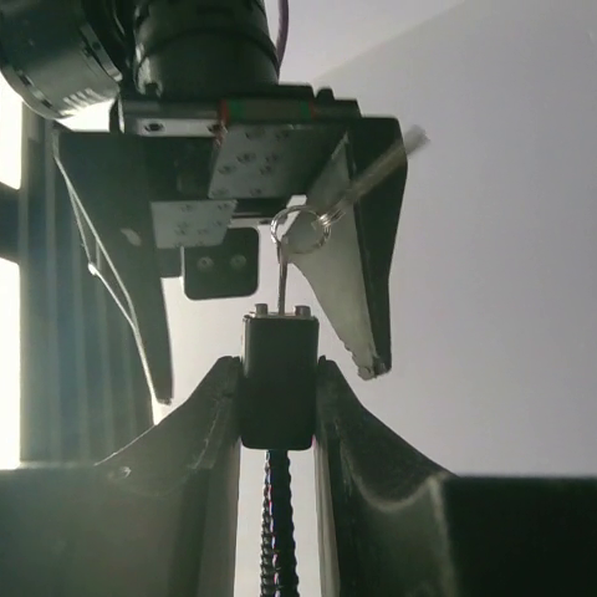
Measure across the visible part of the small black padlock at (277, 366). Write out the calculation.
Physical size ≈ 3.2 cm
Edges: (274, 450), (279, 315)
Size in pixels = √((279 - 274)² + (450 - 315)²) = 135 px
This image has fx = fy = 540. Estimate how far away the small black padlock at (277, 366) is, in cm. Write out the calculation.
Depth = focal length × physical size / size in pixels = 540 × 3.2 / 135 = 12.8 cm
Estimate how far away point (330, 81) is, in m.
0.991
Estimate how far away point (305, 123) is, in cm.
17.5
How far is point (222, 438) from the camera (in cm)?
9.3
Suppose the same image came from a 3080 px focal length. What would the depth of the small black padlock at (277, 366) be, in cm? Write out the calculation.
Depth = focal length × physical size / size in pixels = 3080 × 3.2 / 135 = 73.0 cm
